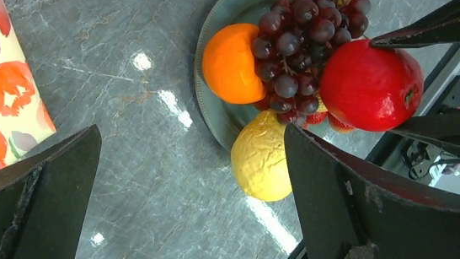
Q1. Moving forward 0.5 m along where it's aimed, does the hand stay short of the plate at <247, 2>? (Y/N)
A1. N.

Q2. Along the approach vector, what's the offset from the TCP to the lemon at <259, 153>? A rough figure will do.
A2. About 7 cm.

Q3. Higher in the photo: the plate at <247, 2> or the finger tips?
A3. The plate at <247, 2>.

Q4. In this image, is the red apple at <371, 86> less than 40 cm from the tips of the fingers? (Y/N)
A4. Y.

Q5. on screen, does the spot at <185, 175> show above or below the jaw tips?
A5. Below.

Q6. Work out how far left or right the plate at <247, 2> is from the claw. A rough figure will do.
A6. Right 6 cm.

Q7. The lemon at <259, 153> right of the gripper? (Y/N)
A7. Y.

